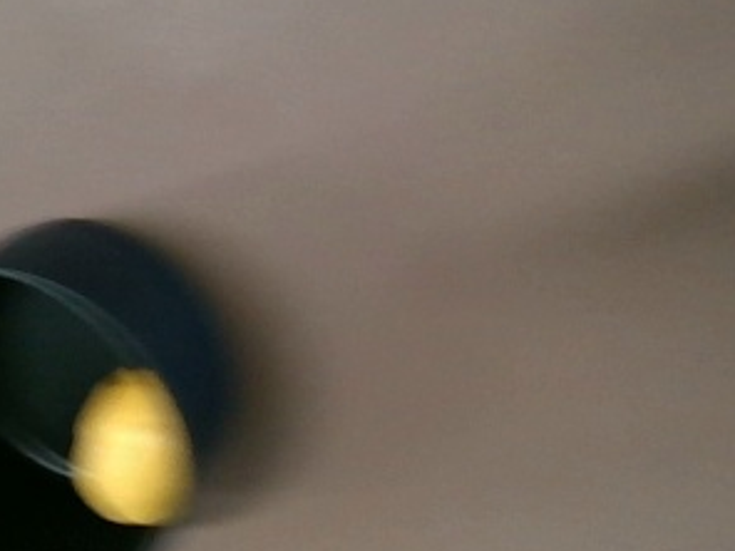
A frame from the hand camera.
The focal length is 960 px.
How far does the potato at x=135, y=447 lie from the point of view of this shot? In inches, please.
~17.1 inches

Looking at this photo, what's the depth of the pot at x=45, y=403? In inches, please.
~19.6 inches

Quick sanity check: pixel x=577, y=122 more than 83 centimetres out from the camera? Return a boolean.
False

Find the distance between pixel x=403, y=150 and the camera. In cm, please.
~42.0 centimetres

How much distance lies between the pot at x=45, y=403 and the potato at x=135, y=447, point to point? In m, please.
~0.092 metres

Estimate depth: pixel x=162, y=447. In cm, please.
~43.3 centimetres

